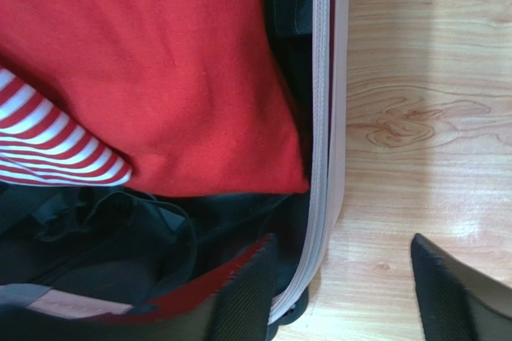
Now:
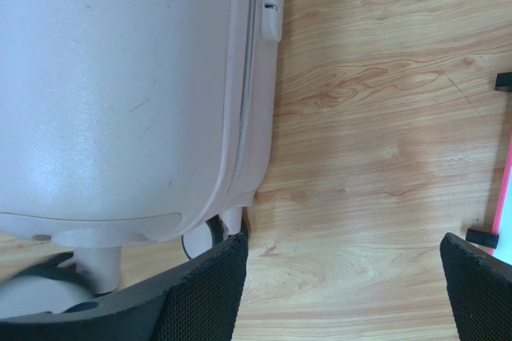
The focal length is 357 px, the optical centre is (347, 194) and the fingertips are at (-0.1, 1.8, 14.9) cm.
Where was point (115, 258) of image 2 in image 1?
out of view
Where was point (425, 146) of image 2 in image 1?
out of view
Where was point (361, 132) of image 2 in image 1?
[429, 194]
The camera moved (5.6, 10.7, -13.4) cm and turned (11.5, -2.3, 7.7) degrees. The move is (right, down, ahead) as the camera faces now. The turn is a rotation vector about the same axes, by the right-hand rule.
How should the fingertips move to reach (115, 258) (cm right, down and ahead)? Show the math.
Match in image 1: out of view, so can't triangulate
Depth ≈ 22.7 cm
Right of the camera ≈ -14.9 cm
Down from the camera ≈ 4.1 cm
Offset = (right, down, depth) - fingertips = (-14.9, 4.1, 22.7) - (-0.1, 1.8, 14.9) = (-14.8, 2.3, 7.8) cm
Between the fingers? no
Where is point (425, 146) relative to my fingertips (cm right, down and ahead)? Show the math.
Match in image 1: out of view, so can't triangulate
Depth ≈ 36.7 cm
Right of the camera = (x - centre x) * depth / focal length = (425 - 347) * 36.7 / 357 = 8.0 cm
Down from the camera = (y - centre y) * depth / focal length = (146 - 194) * 36.7 / 357 = -4.9 cm
Offset = (right, down, depth) - fingertips = (8.0, -4.9, 36.7) - (-0.1, 1.8, 14.9) = (8.1, -6.7, 21.8) cm
Between the fingers? no
